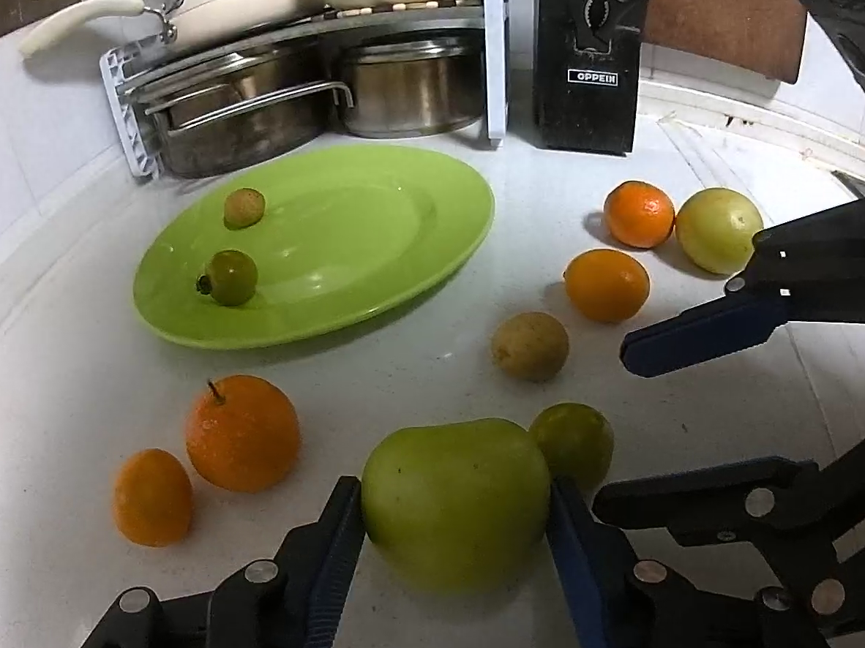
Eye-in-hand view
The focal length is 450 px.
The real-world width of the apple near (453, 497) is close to 0.045 meters.
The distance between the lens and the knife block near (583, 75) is 0.295 meters.
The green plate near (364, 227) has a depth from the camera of 0.253 meters.
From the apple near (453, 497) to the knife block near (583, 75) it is 0.348 meters.
